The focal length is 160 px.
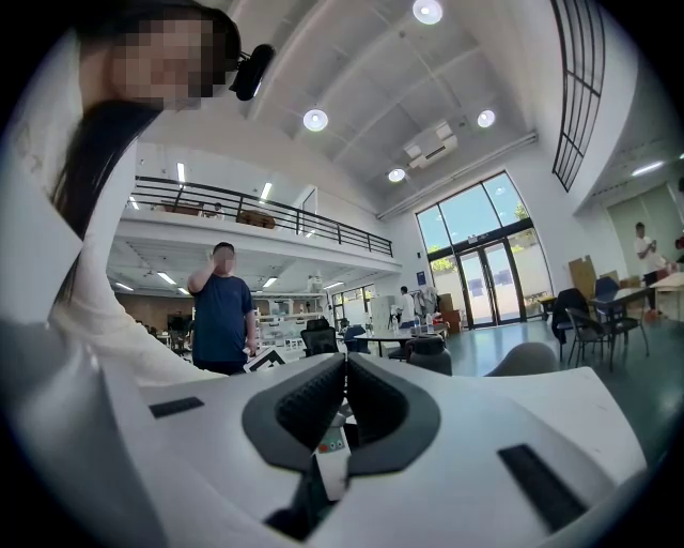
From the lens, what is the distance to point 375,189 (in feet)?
18.368

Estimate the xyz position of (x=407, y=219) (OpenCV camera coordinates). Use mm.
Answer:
(2224, -1912, 5368)

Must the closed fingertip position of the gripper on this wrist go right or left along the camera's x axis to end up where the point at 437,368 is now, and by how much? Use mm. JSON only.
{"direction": "right", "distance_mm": 281}

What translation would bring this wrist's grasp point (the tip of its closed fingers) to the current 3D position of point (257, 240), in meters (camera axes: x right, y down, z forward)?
(-1.660, -0.688, 2.700)

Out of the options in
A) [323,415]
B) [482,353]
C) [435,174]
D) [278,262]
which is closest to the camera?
[323,415]

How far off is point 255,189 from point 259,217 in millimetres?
1539

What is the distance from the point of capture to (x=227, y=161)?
2.846 meters

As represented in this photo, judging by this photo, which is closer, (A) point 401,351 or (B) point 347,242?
(A) point 401,351

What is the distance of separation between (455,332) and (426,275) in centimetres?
186.3

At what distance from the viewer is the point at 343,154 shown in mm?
4150

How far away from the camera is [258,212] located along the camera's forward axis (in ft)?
10.149

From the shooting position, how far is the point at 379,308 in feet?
17.298

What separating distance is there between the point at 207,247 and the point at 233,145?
2.626m

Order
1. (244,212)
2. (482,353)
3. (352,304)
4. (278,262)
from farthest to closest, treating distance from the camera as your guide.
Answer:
(352,304)
(278,262)
(244,212)
(482,353)

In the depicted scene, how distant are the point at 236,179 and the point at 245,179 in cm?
22.9

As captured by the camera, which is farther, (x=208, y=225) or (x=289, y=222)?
(x=289, y=222)

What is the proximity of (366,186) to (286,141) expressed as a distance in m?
3.040

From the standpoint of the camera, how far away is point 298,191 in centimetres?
429.1

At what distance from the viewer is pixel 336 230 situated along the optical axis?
4362 mm

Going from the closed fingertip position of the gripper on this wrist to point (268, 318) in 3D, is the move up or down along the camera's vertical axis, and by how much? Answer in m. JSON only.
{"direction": "down", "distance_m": 0.784}

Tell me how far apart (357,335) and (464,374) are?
1.674 metres

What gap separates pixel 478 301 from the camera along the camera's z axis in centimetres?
363.0

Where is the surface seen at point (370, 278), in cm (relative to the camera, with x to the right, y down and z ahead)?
(92.5, 18.3, 585.2)

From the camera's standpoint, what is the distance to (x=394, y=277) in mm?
5448

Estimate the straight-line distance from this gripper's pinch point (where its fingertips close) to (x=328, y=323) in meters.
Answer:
2.469

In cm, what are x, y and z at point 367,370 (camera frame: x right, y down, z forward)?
(1.2, 5.4, 8.1)

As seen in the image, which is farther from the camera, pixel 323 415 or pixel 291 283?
pixel 291 283
